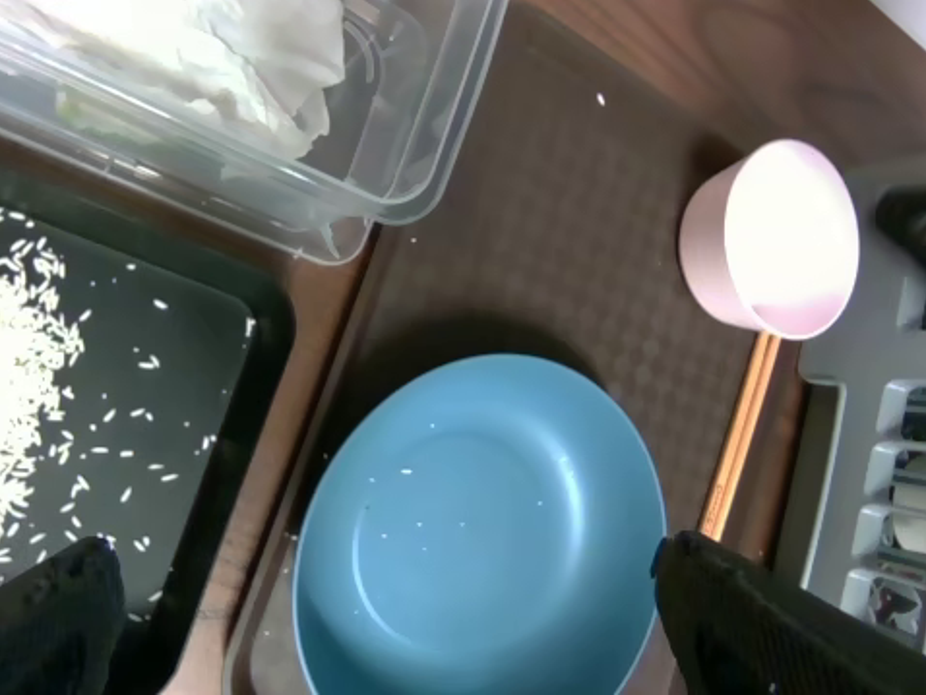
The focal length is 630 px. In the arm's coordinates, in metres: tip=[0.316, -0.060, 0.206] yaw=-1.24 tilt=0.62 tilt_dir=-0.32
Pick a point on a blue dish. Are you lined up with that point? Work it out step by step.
Blue dish: at (485, 521)
Going straight down, the gripper lands at: (200, 428)
Error right in the image ≈ 0.149 m
Error up in the image ≈ -0.053 m
Image right, in the arm's axes = (cos(yaw), sin(yaw)) = (cos(-1.24), sin(-1.24)) = (0.325, -0.946)
Image up, in the arm's axes = (-sin(yaw), cos(yaw)) = (0.946, 0.325)
Move = error right · image right + error up · image up = 0.149 · (0.325, -0.946) + (-0.053) · (0.946, 0.325) = (-0.002, -0.158) m
New position = tip + move = (0.316, -0.060) + (-0.002, -0.158) = (0.314, -0.218) m
Distance to move = √((-0.002)² + (-0.158)²) = 0.158 m
Lined up (within 0.02 m)? 0.158 ≥ 0.02, so no
